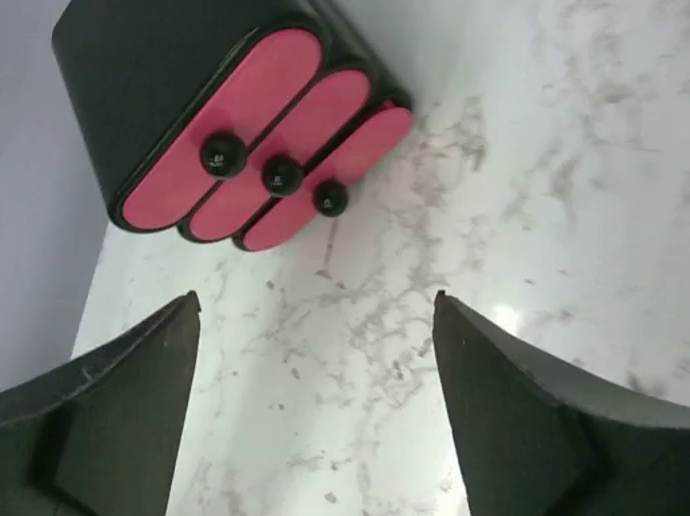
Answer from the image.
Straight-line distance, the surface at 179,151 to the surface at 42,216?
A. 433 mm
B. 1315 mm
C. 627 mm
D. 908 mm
A.

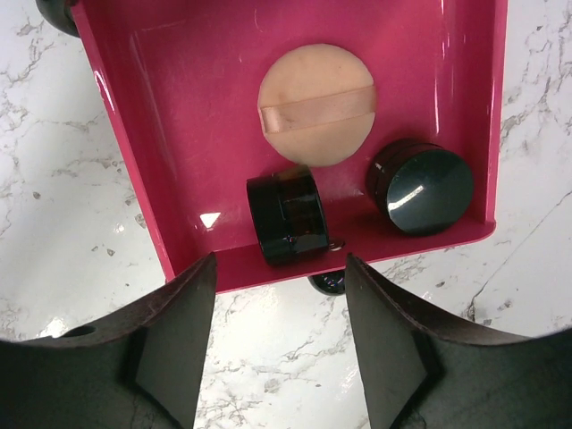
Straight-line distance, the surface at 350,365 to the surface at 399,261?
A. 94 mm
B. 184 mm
A.

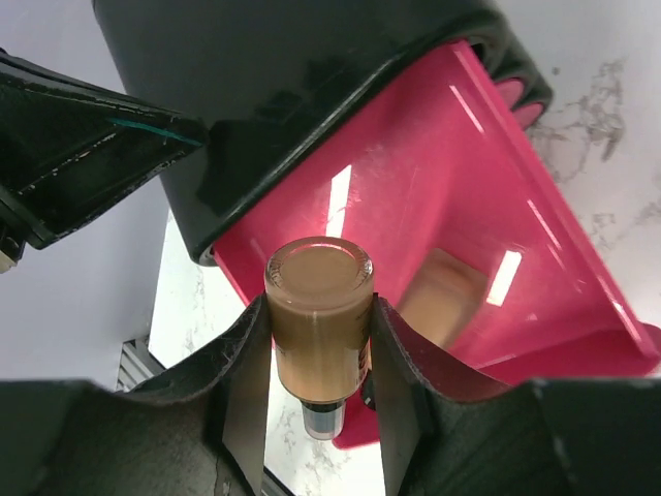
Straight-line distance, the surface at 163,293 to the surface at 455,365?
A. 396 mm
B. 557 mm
B.

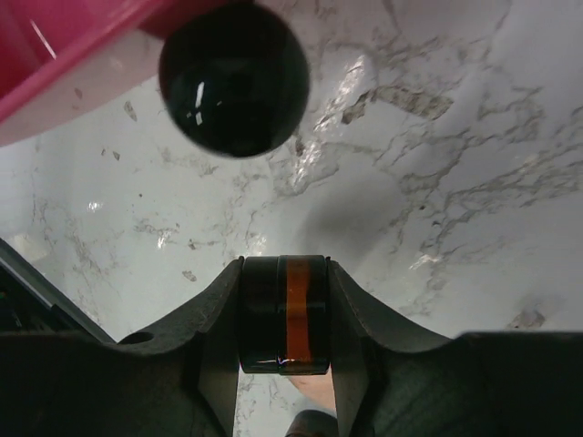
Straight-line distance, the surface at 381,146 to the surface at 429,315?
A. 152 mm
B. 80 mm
B.

